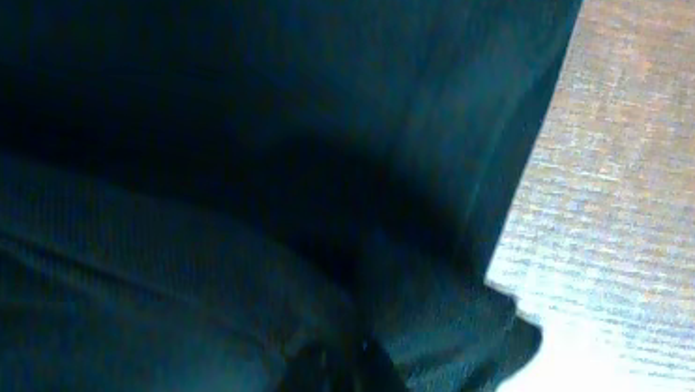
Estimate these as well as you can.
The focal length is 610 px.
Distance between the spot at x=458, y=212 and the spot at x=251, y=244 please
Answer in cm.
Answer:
roughly 4.3 centimetres
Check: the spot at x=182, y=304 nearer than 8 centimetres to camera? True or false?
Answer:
false
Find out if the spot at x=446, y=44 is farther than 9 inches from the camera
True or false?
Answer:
false
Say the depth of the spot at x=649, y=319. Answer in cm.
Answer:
roughly 13.7 centimetres
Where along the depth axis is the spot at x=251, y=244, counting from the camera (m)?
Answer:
roughly 0.122 metres
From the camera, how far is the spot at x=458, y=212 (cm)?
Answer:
roughly 12.7 centimetres
